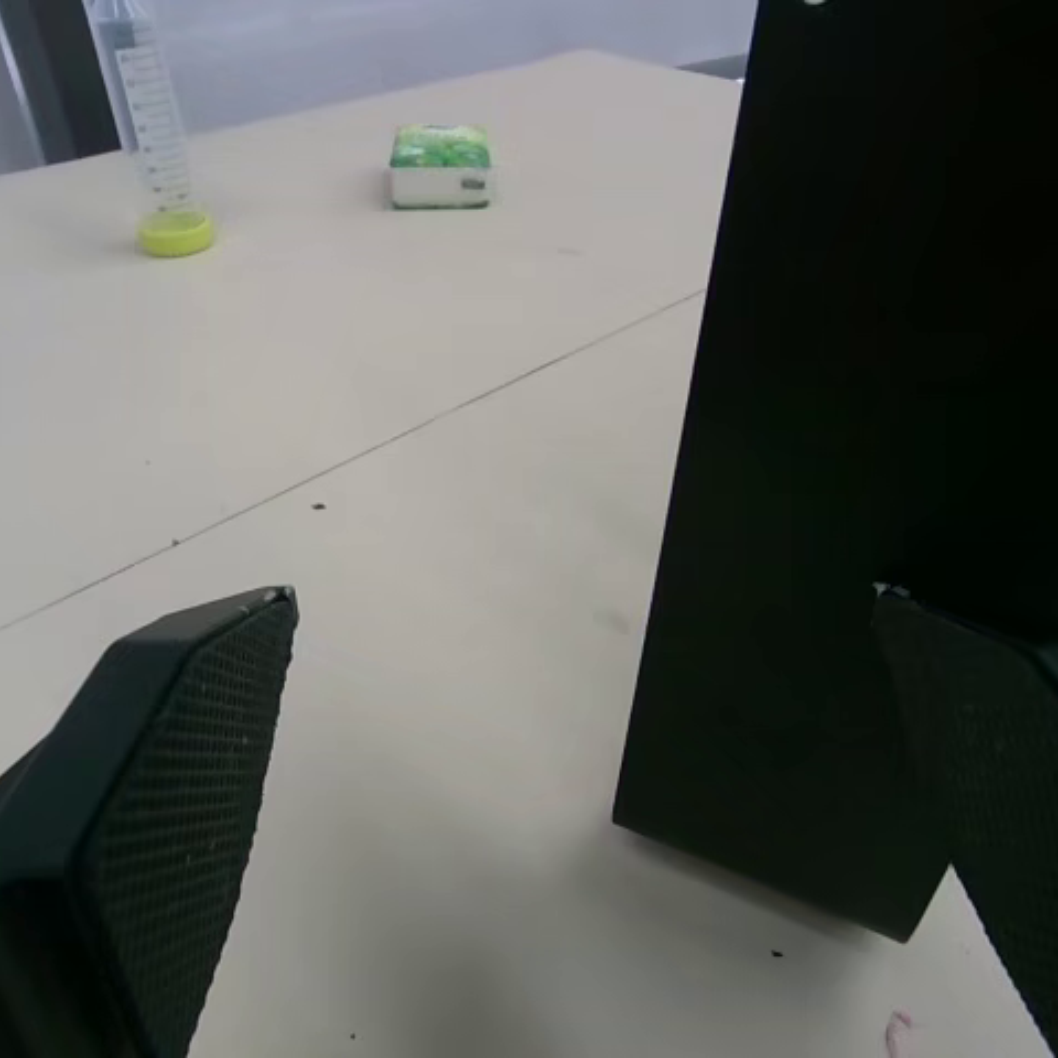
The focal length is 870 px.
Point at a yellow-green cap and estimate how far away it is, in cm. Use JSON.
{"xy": [166, 232], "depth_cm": 40.9}
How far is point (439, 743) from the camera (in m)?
0.189
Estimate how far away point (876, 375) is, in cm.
9.2
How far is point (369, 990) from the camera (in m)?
0.147
